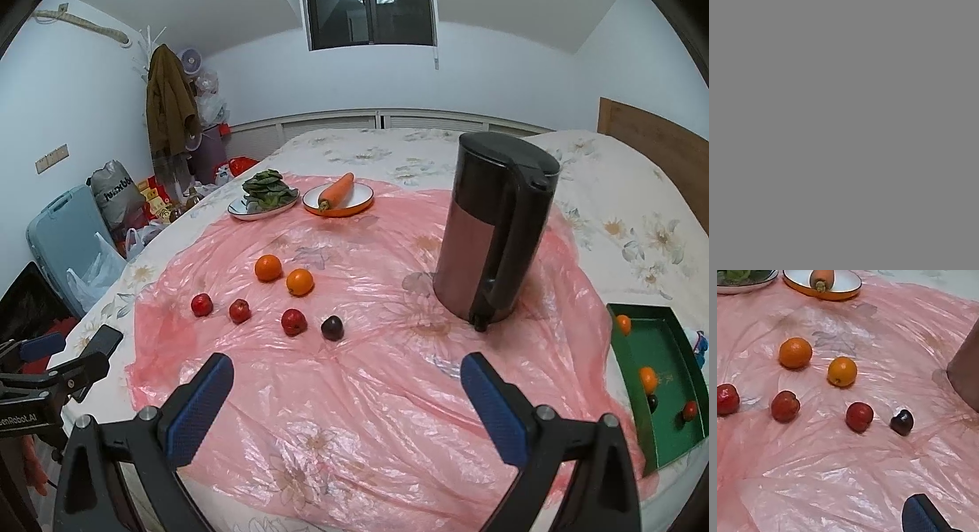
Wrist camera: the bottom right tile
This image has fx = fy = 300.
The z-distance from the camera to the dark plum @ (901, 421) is 14.4 in.
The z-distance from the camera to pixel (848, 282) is 25.1 in.
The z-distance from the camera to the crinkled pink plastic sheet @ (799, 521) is 9.9 in.
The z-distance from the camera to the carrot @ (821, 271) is 22.5 in.
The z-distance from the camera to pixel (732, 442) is 11.8 in.
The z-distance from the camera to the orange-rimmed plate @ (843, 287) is 24.4 in.
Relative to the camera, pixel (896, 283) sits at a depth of 28.1 in.
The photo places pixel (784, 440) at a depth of 12.7 in.
